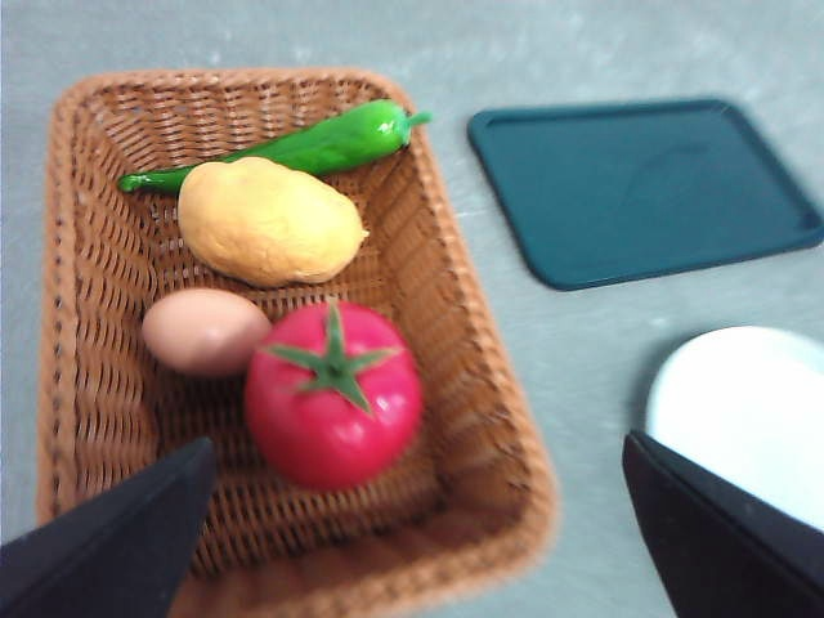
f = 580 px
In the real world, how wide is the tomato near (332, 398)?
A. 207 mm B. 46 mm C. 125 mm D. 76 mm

D

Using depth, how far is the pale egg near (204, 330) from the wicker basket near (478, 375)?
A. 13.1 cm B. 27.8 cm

A

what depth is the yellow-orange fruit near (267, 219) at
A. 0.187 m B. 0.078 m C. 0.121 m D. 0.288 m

D

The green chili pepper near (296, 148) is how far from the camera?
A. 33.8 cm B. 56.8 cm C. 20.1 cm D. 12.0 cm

A

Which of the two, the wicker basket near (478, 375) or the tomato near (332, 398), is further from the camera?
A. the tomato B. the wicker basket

B

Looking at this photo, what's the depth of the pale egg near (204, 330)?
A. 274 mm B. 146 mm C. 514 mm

A

